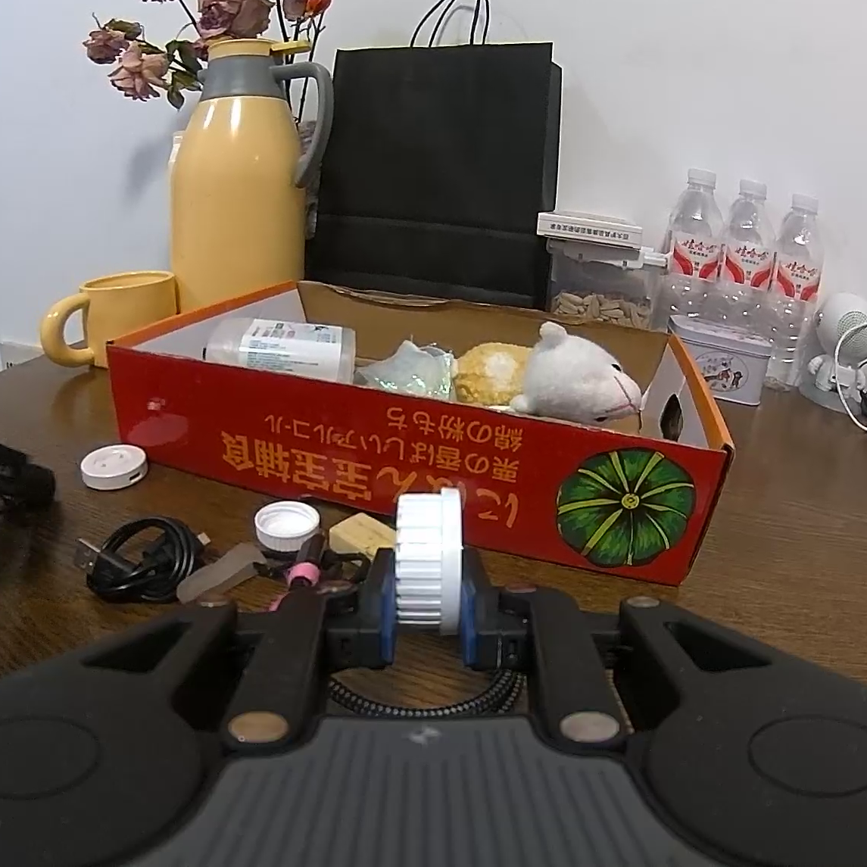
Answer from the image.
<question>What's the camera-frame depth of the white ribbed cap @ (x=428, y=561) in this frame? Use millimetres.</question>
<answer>Approx. 122 millimetres</answer>
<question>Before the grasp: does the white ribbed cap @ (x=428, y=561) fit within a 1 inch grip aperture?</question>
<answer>Yes</answer>
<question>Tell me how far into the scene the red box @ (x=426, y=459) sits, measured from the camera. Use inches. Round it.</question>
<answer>Approx. 10 inches</answer>
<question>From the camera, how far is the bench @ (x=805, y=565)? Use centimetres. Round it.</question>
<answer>Approx. 25 centimetres</answer>
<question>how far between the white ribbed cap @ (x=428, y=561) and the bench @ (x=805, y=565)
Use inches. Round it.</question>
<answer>Approx. 10 inches</answer>
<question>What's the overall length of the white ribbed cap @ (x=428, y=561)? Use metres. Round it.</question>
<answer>Approx. 0.03 metres</answer>
